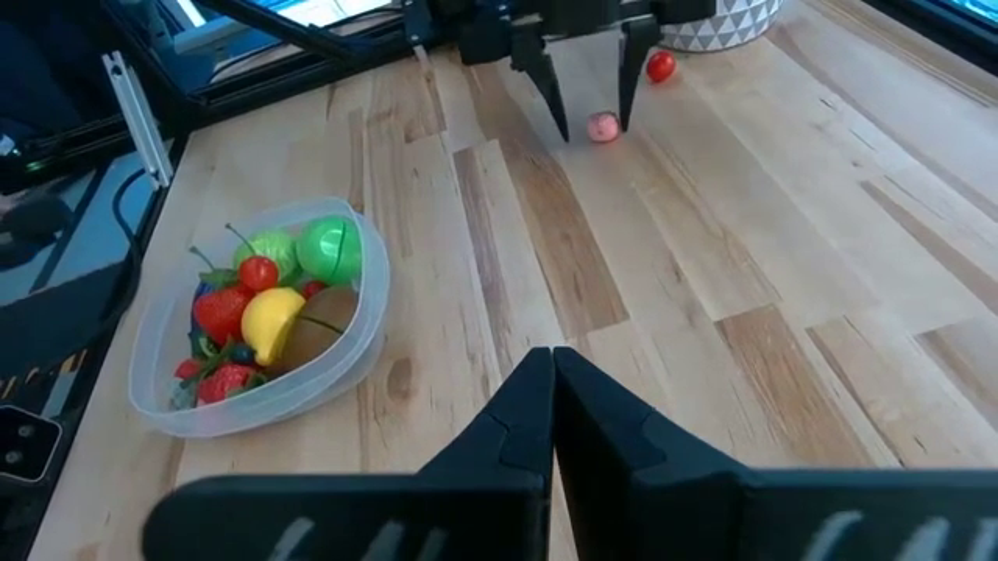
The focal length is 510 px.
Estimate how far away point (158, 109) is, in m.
0.61
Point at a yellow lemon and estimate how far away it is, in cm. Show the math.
Location: (275, 304)
Endpoints: (254, 348), (283, 289)
Span in pixels = √((283 − 254)² + (348 − 289)²) = 66 px
Real span ≈ 4.1 cm
Depth = focal length × real span ÷ span in pixels = 510 × 4.1 ÷ 66 = 31.7 cm
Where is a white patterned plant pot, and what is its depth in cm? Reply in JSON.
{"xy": [714, 33], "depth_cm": 46.8}
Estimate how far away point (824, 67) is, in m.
0.43
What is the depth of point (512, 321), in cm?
34.1
